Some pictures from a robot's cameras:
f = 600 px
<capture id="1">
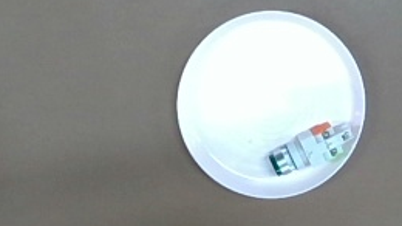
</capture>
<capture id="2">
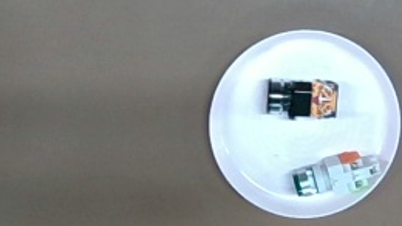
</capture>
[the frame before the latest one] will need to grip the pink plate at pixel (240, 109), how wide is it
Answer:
7.3 inches.
